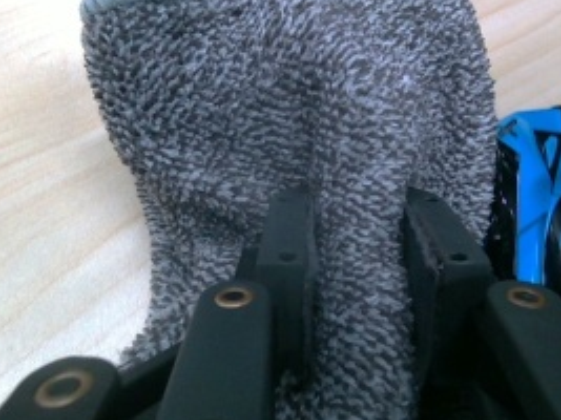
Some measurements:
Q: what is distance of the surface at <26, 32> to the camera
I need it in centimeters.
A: Looks like 14.4cm.
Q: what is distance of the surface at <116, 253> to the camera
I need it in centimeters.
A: Looks like 11.7cm.
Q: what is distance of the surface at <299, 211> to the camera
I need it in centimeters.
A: Looks like 8.5cm.
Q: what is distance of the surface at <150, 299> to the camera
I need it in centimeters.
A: Looks like 10.5cm.
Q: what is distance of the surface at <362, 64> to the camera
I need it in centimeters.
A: Looks like 9.0cm.
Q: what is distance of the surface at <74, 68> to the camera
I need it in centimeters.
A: Looks like 13.9cm.
